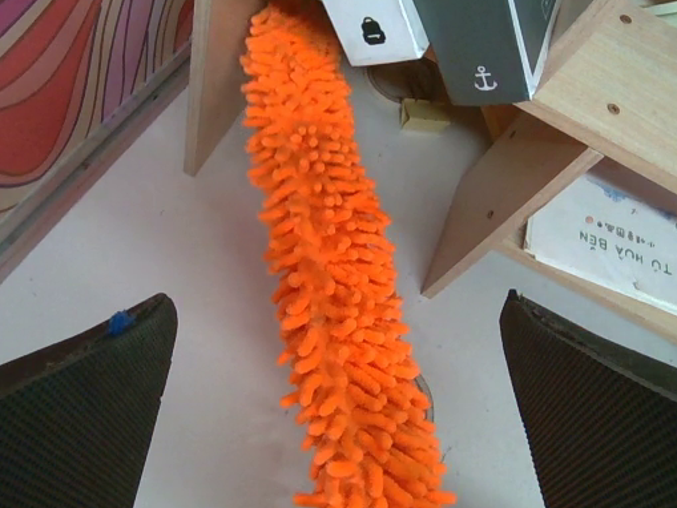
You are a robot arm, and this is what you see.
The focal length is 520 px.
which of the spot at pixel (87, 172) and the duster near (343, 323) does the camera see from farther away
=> The spot at pixel (87, 172)
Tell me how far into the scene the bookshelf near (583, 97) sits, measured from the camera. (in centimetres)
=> 30.0 centimetres
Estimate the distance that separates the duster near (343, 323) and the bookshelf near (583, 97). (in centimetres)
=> 19.2 centimetres
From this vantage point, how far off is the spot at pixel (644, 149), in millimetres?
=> 297 millimetres
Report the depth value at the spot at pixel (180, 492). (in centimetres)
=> 37.6 centimetres
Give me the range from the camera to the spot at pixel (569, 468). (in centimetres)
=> 10.4 centimetres
